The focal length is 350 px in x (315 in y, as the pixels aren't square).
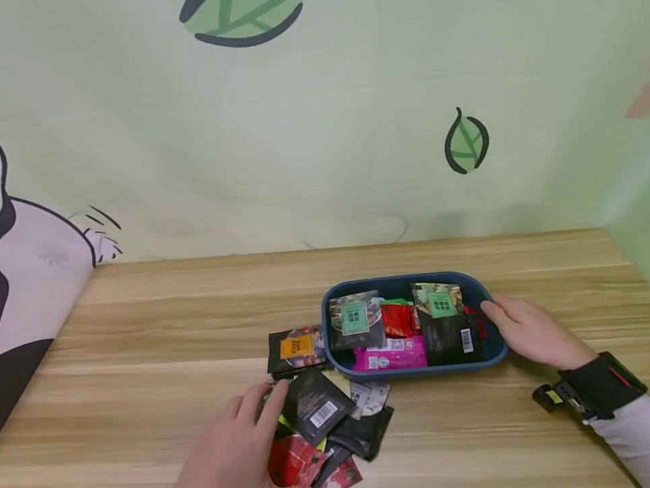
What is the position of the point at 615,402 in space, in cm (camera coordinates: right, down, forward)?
(30.5, 18.5, 37.4)

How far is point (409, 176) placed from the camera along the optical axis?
557 mm

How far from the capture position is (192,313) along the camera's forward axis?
0.624 m

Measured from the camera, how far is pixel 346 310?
515 mm

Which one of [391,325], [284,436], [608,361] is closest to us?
[608,361]

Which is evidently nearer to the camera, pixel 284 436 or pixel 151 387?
pixel 284 436

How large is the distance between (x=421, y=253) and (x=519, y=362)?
25.2cm

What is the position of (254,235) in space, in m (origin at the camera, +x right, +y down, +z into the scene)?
(-0.134, -0.019, 0.664)

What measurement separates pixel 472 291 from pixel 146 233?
0.584 m

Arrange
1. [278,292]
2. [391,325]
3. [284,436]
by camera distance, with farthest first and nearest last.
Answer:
[278,292]
[391,325]
[284,436]

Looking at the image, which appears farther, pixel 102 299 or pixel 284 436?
pixel 102 299

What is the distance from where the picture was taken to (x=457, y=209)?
2.034 ft

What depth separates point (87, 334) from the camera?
611 mm

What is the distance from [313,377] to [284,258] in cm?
27.2

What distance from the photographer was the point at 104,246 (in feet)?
2.268

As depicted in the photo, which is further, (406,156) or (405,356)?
(406,156)

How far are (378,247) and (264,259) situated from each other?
0.226m

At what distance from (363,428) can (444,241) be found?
39.7cm

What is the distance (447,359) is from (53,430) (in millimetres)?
566

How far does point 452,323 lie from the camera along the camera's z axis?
0.500 meters

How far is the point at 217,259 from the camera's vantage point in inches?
28.10

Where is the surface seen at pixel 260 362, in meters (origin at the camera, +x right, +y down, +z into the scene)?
(-0.098, 0.202, 0.534)

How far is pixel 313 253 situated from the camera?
2.261ft
